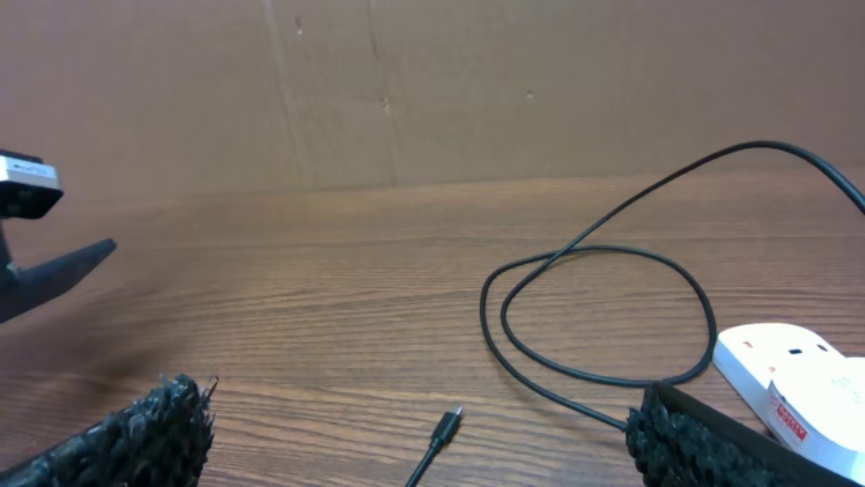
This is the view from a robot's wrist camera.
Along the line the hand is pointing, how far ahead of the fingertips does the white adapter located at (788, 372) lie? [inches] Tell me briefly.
Looks like 5.1 in.
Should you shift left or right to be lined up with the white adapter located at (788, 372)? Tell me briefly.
Right, I think.
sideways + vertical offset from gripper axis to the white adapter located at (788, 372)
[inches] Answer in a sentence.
Shift 8.3 in right and 4.1 in down.
